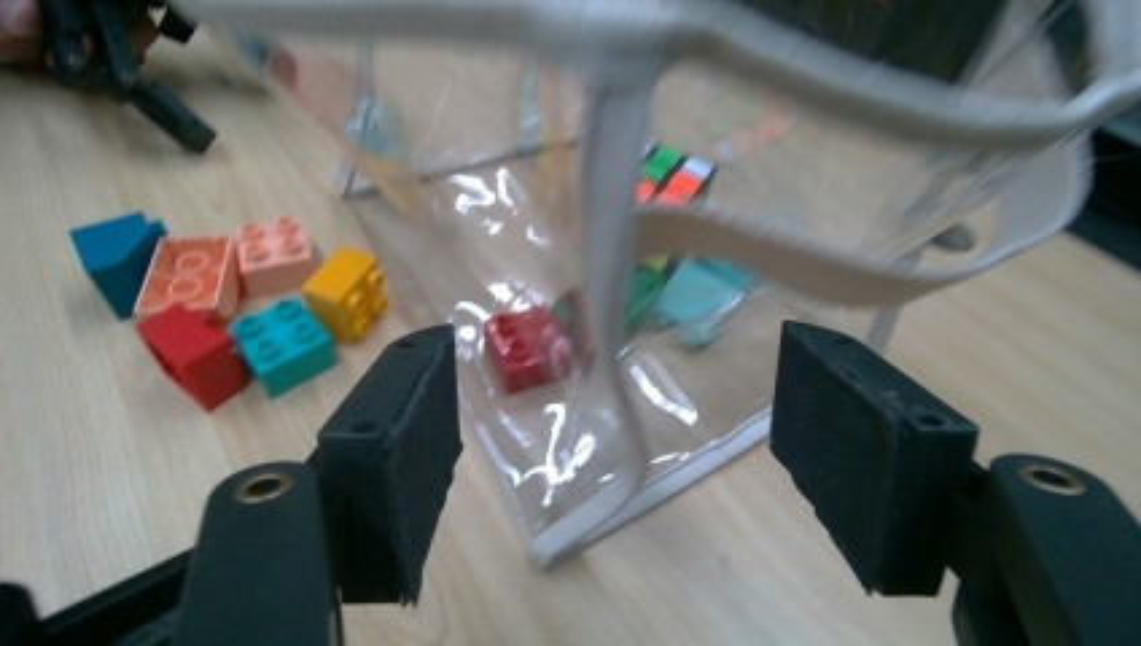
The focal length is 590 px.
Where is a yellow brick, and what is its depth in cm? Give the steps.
Location: (343, 292)
Endpoints: (323, 322), (378, 267)
Size in pixels = √((378 - 323)² + (322 - 267)²) = 78 px
True size ≈ 3.5 cm
Distance from the camera = focal length · true size / size in pixels = 590 · 3.5 / 78 = 26.5 cm
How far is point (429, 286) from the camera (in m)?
0.305
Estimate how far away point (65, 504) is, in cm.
21.2
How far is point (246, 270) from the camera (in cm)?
27.2
